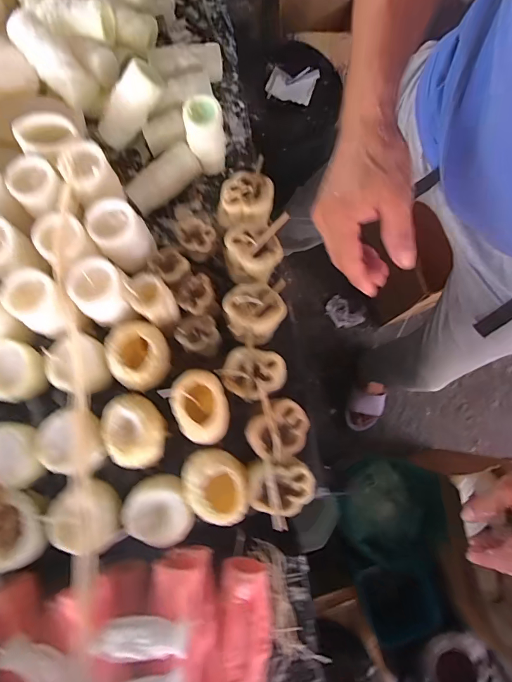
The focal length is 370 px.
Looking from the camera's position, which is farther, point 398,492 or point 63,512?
point 398,492

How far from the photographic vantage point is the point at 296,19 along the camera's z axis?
1.267 metres

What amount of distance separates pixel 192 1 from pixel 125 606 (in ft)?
2.893

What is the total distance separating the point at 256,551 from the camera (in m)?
0.467

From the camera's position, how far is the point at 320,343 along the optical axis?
120.9cm

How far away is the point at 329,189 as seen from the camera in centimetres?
33.8

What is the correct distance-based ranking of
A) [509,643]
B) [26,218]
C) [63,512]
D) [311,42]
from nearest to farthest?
[63,512] → [26,218] → [509,643] → [311,42]

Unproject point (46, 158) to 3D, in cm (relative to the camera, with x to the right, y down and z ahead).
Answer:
(-26.0, -22.5, 45.4)

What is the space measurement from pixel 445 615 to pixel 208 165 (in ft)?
3.873

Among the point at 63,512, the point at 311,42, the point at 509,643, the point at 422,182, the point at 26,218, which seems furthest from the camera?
the point at 311,42

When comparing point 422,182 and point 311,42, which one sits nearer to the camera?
point 422,182

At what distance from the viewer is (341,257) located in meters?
0.352

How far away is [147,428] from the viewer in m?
0.422

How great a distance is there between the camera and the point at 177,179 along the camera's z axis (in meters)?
0.534

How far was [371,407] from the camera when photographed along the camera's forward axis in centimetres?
114.9

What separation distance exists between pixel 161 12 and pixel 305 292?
2.624ft

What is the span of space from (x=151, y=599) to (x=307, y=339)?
36.18 inches

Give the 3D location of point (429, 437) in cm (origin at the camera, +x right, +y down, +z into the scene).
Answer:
(53.1, 30.0, 116.5)

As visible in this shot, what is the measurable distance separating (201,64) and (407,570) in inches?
43.93

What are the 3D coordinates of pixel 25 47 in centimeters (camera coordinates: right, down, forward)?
(-30.4, -38.3, 48.3)

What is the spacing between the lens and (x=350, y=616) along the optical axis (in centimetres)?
88.7

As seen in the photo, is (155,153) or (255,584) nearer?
(255,584)

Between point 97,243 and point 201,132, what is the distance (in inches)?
7.83
